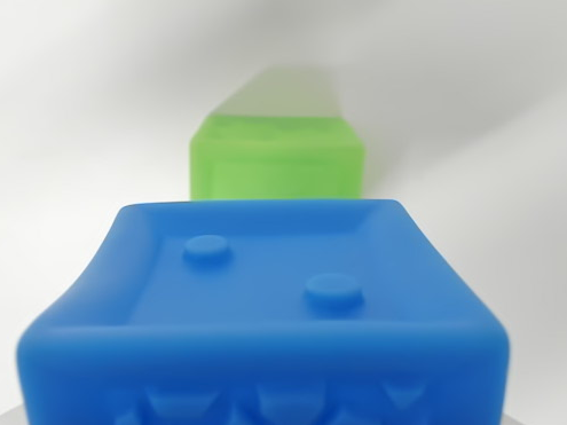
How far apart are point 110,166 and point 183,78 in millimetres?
46

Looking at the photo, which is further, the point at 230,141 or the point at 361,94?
the point at 361,94

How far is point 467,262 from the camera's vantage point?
24.3cm

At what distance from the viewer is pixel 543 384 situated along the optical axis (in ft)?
0.86

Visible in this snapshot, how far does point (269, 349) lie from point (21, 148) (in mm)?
195

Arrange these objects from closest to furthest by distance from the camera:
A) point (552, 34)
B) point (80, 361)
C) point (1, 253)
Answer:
point (80, 361) < point (552, 34) < point (1, 253)

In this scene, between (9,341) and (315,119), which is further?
(9,341)

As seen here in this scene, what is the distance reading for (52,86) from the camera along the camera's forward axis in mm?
221

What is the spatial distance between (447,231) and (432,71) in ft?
0.21

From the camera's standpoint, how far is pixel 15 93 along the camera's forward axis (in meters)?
0.22

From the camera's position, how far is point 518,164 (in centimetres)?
23.1

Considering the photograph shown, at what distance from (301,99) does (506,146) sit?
0.269 feet

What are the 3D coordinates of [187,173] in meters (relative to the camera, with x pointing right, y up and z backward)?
(-0.039, 0.016, -0.232)

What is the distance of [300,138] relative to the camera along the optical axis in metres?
0.20

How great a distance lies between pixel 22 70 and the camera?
8.62 inches

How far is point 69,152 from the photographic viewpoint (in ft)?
0.75

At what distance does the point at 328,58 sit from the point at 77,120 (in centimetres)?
10.0

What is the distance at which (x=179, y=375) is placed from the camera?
67mm

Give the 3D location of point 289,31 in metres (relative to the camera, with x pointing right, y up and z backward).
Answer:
(0.002, 0.067, -0.215)

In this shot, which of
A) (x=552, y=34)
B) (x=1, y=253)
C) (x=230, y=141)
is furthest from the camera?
(x=1, y=253)

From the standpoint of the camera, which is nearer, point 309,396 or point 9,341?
point 309,396

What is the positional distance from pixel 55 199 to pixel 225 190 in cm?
8.9

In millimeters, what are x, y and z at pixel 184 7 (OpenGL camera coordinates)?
(-36, 75, -213)
